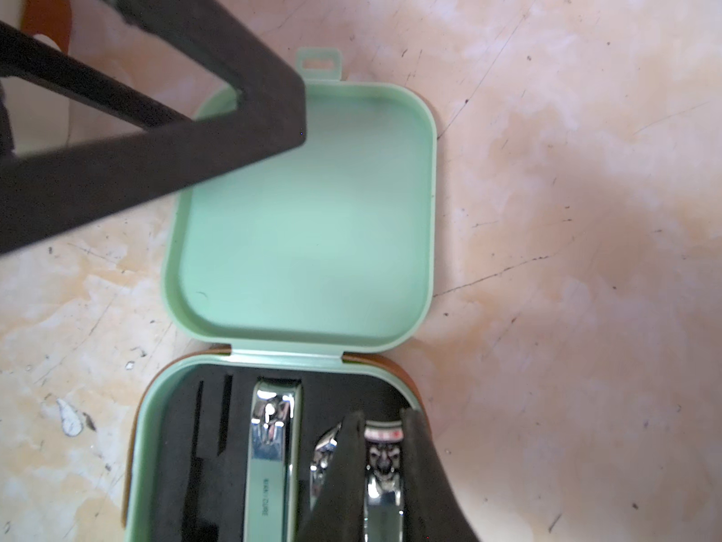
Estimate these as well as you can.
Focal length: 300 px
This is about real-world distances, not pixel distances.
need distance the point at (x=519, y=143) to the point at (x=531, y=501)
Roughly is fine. 0.14 m
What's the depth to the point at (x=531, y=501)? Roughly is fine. 0.12 m
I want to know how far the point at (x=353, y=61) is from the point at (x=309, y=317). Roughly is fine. 0.12 m
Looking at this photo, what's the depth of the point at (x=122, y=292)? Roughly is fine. 0.14 m
